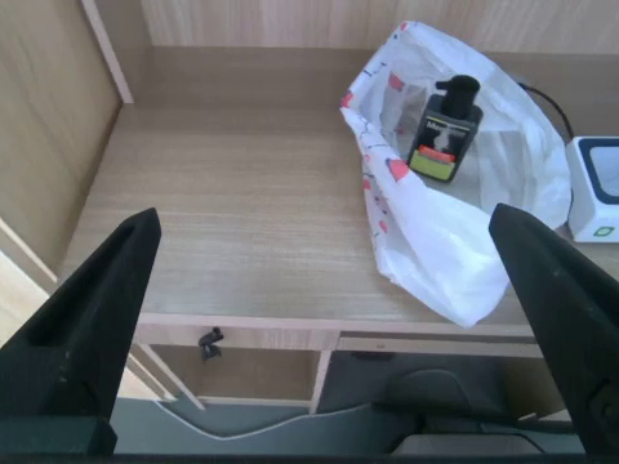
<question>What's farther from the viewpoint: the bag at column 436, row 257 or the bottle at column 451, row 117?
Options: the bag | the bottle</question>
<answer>the bottle</answer>
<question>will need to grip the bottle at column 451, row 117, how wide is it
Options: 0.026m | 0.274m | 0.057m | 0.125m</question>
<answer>0.057m</answer>
